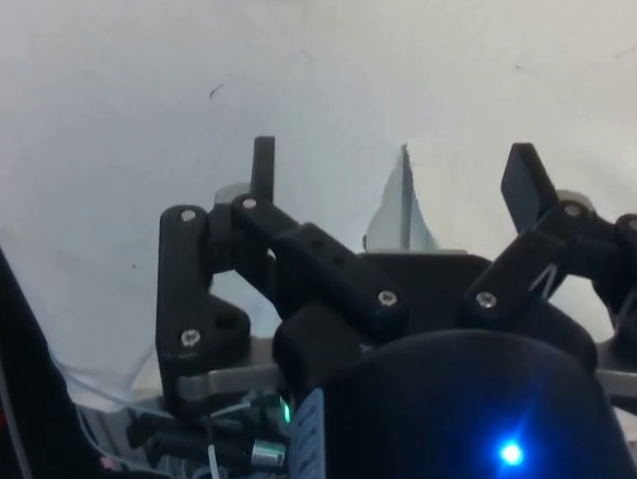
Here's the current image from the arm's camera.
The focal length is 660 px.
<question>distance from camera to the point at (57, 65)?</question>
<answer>In camera coordinates, the point at (57, 65) has a depth of 51.0 centimeters.</answer>
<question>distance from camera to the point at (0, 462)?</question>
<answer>In camera coordinates, the point at (0, 462) has a depth of 97.8 centimeters.</answer>
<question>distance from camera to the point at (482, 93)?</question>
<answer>In camera coordinates, the point at (482, 93) has a depth of 50.8 centimeters.</answer>
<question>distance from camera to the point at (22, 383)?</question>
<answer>In camera coordinates, the point at (22, 383) has a depth of 102.4 centimeters.</answer>
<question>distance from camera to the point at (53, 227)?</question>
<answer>In camera coordinates, the point at (53, 227) has a depth of 61.8 centimeters.</answer>
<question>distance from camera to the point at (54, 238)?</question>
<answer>In camera coordinates, the point at (54, 238) has a depth of 62.7 centimeters.</answer>
